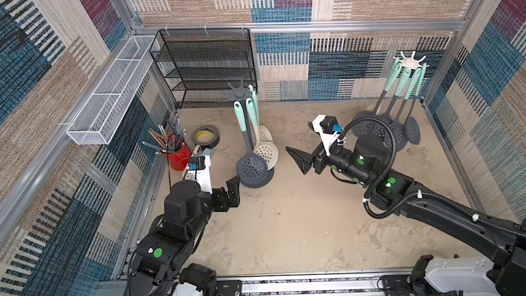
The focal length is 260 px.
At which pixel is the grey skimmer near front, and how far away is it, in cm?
(412, 129), 95.5 cm
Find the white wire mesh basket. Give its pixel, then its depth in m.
(98, 119), 0.720 m
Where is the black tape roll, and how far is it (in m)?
(205, 135), 1.100 m
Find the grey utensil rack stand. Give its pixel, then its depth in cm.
(239, 93), 69.3 cm
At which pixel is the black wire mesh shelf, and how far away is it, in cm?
(199, 65), 110.2 cm
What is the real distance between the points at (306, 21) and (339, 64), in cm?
25.2
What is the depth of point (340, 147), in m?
0.624
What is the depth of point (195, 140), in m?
1.079
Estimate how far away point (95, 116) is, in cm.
72.5
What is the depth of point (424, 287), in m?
0.652
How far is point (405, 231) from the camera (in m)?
0.860
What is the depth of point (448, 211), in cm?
48.2
